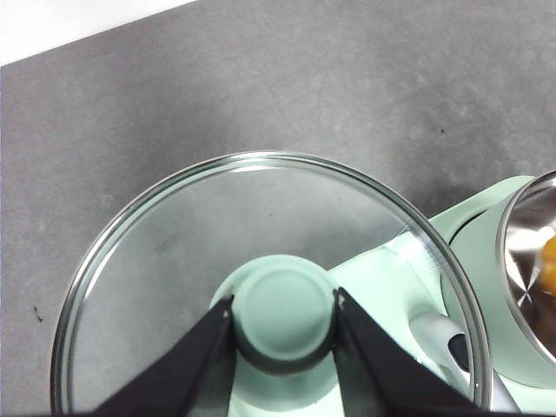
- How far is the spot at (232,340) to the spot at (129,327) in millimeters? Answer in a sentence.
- They're about 289 millimetres apart.
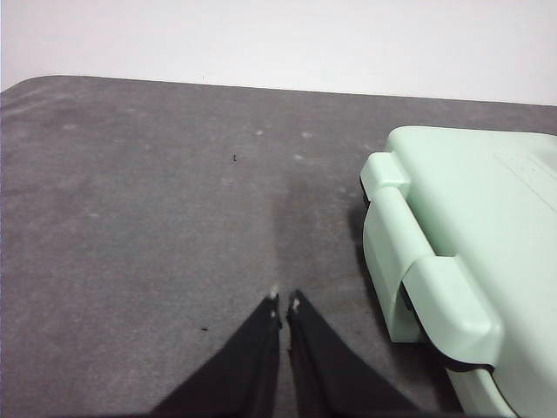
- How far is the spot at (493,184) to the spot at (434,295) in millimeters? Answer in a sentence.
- They're about 111 millimetres apart.
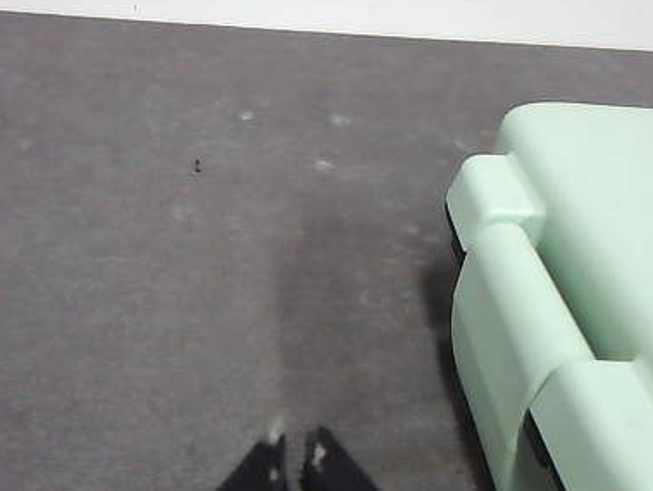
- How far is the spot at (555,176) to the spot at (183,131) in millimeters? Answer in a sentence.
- They're about 273 millimetres apart.
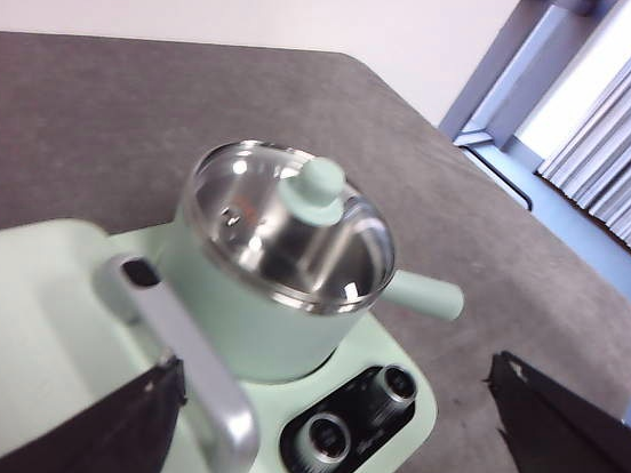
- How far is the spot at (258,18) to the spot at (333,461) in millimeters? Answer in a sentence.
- They're about 757 millimetres apart.
